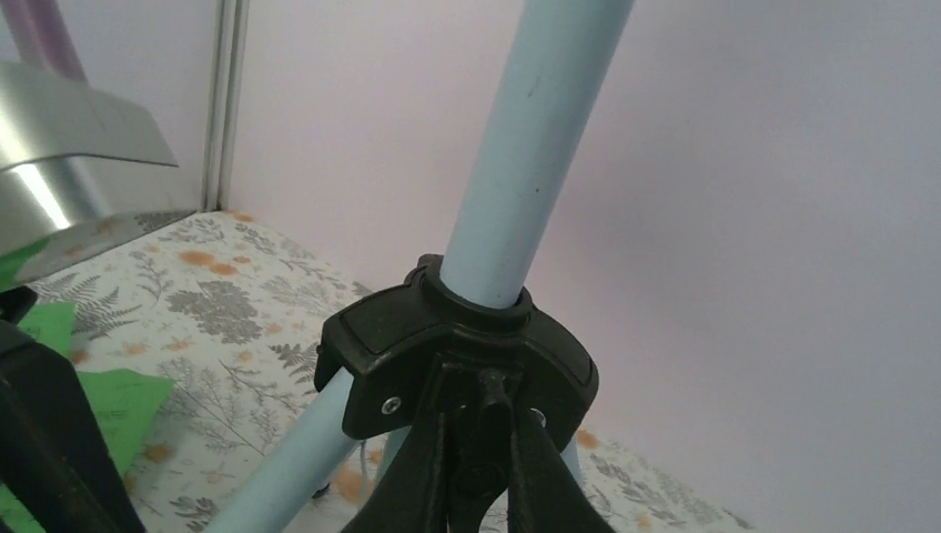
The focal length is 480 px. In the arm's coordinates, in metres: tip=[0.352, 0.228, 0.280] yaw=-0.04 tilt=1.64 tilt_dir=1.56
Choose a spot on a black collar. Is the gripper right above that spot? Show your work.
Black collar: at (454, 354)
Going straight down, the gripper lands at: (482, 440)
Offset right in the image ≈ -0.010 m
Offset up in the image ≈ 0.006 m
Image right, in the arm's axes = (cos(yaw), sin(yaw)) = (cos(-0.04), sin(-0.04)) = (0.999, -0.040)
Image up, in the arm's axes = (-sin(yaw), cos(yaw)) = (0.040, 0.999)
Move = offset right × image right + offset up × image up = -0.010 × (0.999, -0.040) + 0.006 × (0.040, 0.999) = (-0.010, 0.006) m
New position = tip + move = (0.352, 0.228) + (-0.010, 0.006) = (0.342, 0.234) m
Length of the move = √((-0.010)² + 0.006²) = 0.012 m
Lined up (within 0.02 m)? 0.012 < 0.02, so yes
